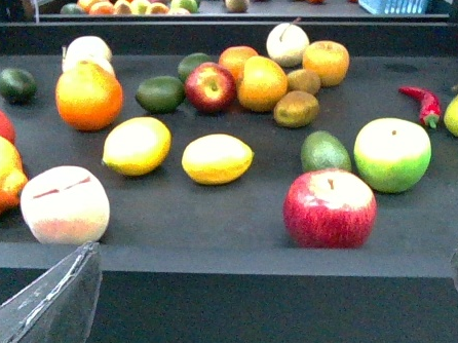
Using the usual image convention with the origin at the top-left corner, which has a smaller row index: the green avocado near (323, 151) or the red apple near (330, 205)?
The green avocado
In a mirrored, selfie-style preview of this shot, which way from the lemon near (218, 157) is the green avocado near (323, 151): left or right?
Left
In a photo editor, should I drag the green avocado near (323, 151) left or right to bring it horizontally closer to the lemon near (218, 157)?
Left
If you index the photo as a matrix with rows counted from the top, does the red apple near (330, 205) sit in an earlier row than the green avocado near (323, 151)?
No
